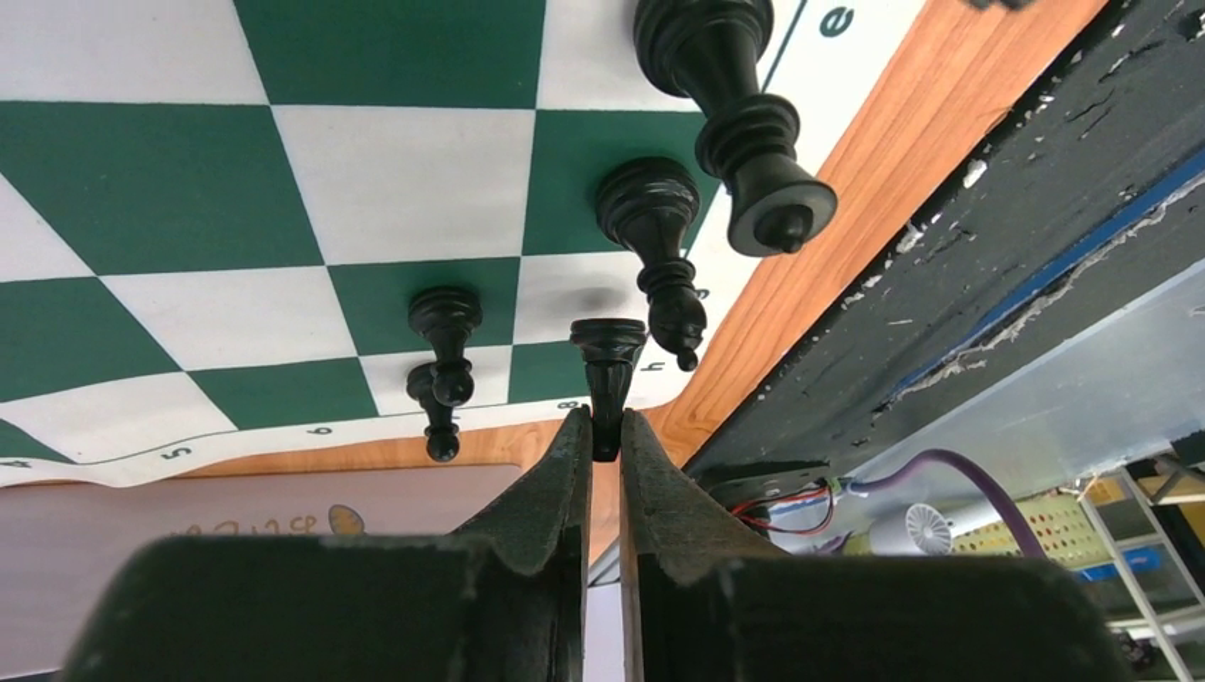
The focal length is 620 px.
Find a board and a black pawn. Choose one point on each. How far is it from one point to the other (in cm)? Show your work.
Board: at (282, 162), depth ≈ 9.3 cm
Black pawn: at (645, 205), depth ≈ 10.7 cm
Offset in the image plane ≈ 5.6 cm
Depth offset = 10.7 − 9.3 = 1.4 cm
Distance = √(offset in the image plane² + depth offset²) = √(5.6² + 1.4²) = 5.8 cm
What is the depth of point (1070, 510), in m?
0.745
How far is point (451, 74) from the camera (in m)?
0.085
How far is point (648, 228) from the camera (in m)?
0.107
